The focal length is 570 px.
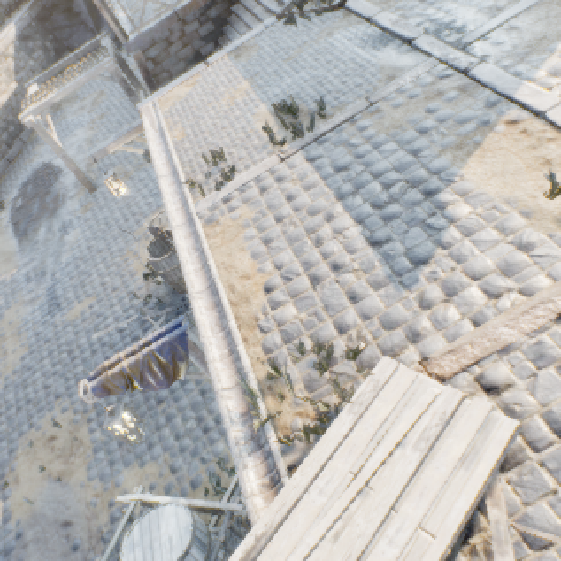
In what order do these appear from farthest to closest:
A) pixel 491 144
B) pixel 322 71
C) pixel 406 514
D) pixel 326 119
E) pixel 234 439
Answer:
pixel 322 71 → pixel 326 119 → pixel 491 144 → pixel 234 439 → pixel 406 514

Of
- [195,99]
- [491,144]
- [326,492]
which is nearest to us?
[326,492]

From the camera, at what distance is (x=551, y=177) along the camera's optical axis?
5336 millimetres

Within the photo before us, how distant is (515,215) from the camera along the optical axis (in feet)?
17.5

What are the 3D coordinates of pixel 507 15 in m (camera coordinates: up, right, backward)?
(3.56, 3.02, -7.49)

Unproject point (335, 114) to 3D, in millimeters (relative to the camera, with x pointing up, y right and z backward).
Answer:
(2363, 762, -7890)

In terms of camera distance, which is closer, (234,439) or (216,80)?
(234,439)

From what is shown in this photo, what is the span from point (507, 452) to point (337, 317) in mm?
1959

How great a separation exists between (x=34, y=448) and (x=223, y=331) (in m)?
7.24

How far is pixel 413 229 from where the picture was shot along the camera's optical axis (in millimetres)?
5791

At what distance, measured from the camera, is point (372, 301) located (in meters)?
5.43

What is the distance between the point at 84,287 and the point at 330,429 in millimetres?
11023

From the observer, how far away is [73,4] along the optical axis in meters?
25.8

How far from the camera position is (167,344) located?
22.1ft

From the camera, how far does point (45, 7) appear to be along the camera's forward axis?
88.0 ft

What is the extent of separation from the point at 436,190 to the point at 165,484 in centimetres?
640

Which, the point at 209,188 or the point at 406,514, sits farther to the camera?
the point at 209,188

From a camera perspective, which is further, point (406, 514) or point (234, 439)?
point (234, 439)

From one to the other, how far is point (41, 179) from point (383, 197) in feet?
56.6

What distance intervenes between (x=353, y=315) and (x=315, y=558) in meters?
2.16

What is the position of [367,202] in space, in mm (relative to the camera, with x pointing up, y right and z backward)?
(890, 962, -6359)

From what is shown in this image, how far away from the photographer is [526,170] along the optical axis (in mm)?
5617

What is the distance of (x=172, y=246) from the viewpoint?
499 inches
